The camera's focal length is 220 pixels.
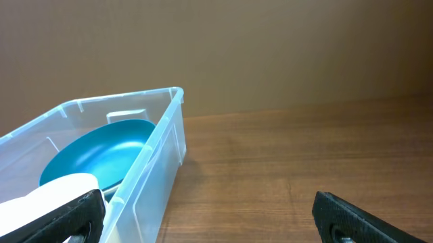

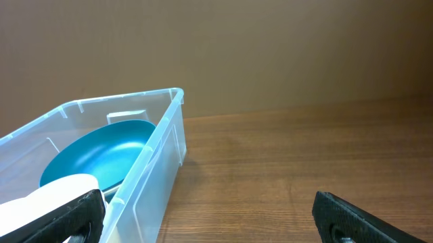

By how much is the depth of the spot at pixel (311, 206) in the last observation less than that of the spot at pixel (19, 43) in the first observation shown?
27.6 cm

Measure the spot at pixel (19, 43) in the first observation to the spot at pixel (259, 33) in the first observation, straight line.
63.1 cm

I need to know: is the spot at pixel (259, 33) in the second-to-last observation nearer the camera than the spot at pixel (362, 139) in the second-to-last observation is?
no

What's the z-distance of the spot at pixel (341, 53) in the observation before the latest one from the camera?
53.9 cm

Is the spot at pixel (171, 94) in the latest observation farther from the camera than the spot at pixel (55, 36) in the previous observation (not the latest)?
no

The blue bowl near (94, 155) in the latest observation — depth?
43.5 cm

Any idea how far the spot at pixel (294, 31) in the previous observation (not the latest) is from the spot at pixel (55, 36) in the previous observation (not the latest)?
60.7 cm

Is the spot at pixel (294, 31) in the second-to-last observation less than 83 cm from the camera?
yes

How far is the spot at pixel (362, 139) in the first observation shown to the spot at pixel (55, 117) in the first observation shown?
61.2 cm

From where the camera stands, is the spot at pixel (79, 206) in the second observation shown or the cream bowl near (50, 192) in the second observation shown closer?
the spot at pixel (79, 206) in the second observation shown

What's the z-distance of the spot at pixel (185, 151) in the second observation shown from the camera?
47.4 cm

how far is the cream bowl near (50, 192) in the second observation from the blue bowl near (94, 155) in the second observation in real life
23.4 cm

